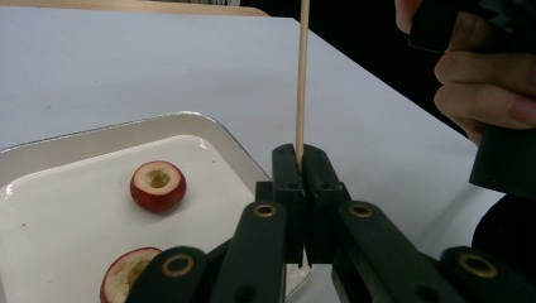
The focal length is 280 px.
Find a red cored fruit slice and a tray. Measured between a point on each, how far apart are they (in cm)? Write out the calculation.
Red cored fruit slice: pixel (158, 179), depth: about 16.6 cm
Tray: pixel (73, 221), depth: about 14.9 cm
Difference in the image plane: about 4.5 cm
Depth difference = 16.6 - 14.9 = 1.7 cm
Distance = sqrt(difference in the image plane^2 + depth difference^2) = sqrt(4.5^2 + 1.7^2) = 4.8 cm
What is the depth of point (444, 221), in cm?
23.9
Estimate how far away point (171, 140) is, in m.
0.212
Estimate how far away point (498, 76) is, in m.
0.102
